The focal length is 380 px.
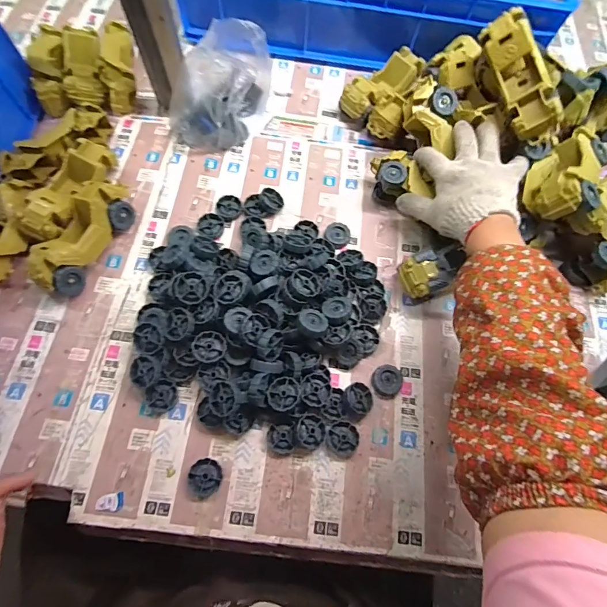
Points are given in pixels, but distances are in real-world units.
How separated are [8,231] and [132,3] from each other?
0.337 meters

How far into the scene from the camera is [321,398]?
0.459 metres

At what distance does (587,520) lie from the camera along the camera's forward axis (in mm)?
231

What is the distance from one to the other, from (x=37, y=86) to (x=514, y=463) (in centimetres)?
79.6

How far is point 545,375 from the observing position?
0.295 m

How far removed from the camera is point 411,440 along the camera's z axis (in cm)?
46.6

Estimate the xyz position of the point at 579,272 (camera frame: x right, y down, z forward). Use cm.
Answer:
(40.5, -4.6, 55.0)

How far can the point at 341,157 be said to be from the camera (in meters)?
0.622

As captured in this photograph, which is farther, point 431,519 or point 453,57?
point 453,57

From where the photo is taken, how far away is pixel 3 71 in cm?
55.0

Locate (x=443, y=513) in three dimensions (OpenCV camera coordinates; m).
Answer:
(0.163, 0.244, 0.437)

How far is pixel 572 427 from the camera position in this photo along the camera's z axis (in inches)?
10.36

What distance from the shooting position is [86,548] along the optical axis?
55.1cm

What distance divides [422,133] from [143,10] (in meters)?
0.412

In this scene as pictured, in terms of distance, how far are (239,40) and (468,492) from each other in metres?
0.628

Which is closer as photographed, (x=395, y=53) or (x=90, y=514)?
(x=90, y=514)

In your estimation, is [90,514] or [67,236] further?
[67,236]

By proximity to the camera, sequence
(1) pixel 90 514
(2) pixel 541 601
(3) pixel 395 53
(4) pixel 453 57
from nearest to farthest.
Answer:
1. (2) pixel 541 601
2. (1) pixel 90 514
3. (4) pixel 453 57
4. (3) pixel 395 53

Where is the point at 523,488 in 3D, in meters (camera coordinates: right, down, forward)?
(0.150, 0.127, 0.257)

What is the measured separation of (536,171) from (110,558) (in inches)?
31.52

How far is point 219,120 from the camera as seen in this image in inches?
22.08

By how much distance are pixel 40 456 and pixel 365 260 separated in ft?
1.582

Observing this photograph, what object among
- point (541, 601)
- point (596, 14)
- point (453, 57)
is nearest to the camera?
point (541, 601)
